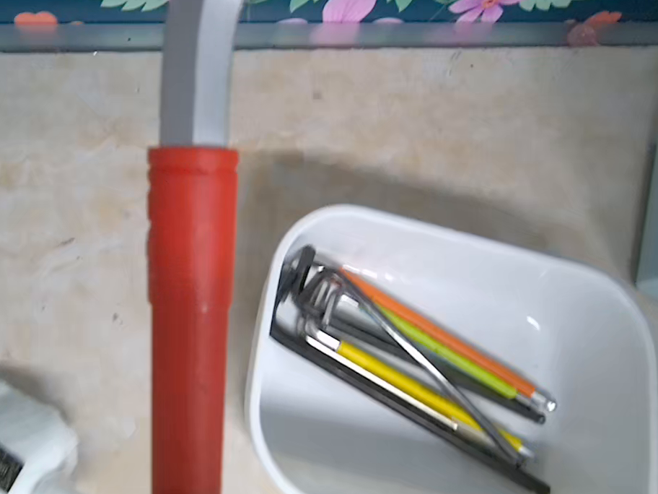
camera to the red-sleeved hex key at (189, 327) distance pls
6.7 centimeters

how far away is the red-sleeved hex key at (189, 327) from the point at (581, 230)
44.5 centimeters

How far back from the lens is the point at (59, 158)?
31.3 centimeters

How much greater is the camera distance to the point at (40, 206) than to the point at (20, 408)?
5.8 centimeters

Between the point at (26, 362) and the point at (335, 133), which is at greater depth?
the point at (335, 133)

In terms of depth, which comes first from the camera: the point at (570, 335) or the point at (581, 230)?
the point at (570, 335)

